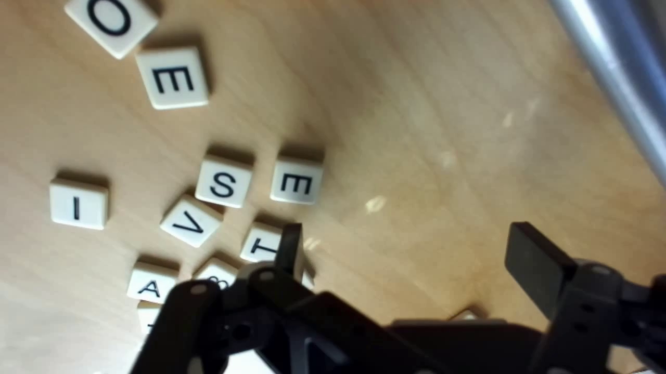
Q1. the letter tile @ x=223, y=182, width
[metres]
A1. 0.019 m wide.

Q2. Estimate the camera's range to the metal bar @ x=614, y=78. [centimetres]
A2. It's about 12.5 cm away.

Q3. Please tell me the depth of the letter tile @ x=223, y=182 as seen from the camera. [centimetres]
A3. Approximately 14.5 cm.

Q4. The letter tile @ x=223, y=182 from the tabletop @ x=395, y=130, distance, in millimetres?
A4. Estimated: 68 mm.

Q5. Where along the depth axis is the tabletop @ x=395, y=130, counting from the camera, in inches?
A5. About 5.7 in.

